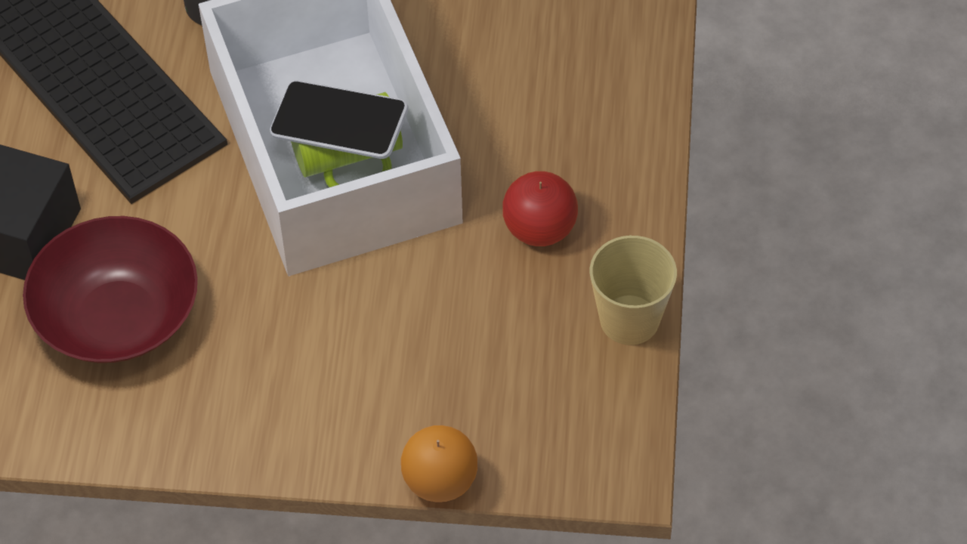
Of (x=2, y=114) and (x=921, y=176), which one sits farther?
(x=921, y=176)

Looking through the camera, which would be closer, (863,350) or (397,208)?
(397,208)

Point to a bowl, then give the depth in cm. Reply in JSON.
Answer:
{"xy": [110, 289], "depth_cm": 252.8}

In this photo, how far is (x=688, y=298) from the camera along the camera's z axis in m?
3.506

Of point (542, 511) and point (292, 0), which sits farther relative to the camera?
point (292, 0)

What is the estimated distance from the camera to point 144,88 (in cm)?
266.2

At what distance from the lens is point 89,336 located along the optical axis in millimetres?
2495

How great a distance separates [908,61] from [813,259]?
42.0 centimetres

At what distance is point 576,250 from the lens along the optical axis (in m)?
2.553

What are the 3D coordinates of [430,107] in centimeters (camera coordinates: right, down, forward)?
(-5.7, -17.5, 251.3)

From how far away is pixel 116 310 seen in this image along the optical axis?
2.512m

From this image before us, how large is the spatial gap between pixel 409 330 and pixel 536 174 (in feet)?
0.710

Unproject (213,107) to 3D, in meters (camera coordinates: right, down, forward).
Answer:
(-0.306, -0.186, 2.668)

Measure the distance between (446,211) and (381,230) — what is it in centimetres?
7.4

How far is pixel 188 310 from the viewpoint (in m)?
2.454

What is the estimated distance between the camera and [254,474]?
7.889 feet

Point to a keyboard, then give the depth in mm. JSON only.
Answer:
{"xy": [106, 92], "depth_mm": 2660}

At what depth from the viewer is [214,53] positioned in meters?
2.584

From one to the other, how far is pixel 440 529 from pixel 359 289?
0.845 metres
